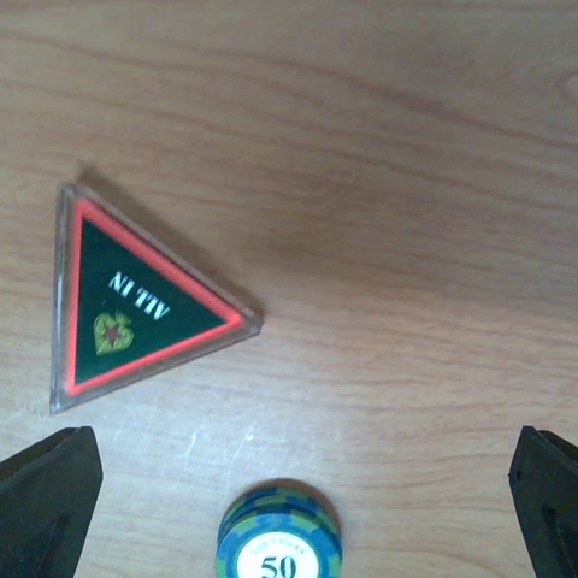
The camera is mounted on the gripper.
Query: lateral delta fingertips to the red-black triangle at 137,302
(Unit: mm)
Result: Left 50 mm
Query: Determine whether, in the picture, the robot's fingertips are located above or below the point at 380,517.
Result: Above
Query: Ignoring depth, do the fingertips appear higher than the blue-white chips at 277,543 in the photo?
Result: Yes
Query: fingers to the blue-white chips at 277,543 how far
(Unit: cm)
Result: 7.0 cm
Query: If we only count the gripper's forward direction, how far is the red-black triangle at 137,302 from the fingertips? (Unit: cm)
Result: 5.2 cm
